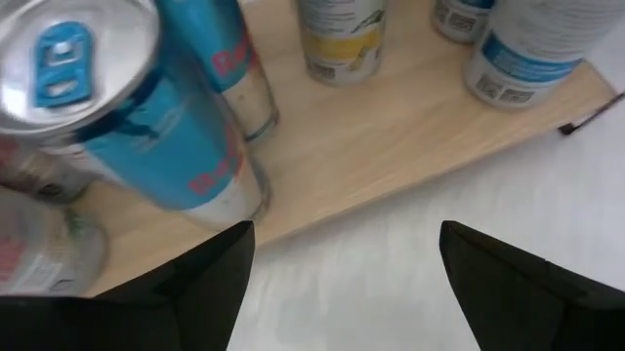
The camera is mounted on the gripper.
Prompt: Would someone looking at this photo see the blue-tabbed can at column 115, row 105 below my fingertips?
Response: no

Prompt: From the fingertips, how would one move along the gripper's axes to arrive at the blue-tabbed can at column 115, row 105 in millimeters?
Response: 58 mm left, 46 mm up and 19 mm back

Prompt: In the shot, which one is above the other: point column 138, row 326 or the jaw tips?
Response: the jaw tips

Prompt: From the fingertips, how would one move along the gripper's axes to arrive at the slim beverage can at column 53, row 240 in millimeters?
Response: 145 mm left, 29 mm down and 43 mm forward

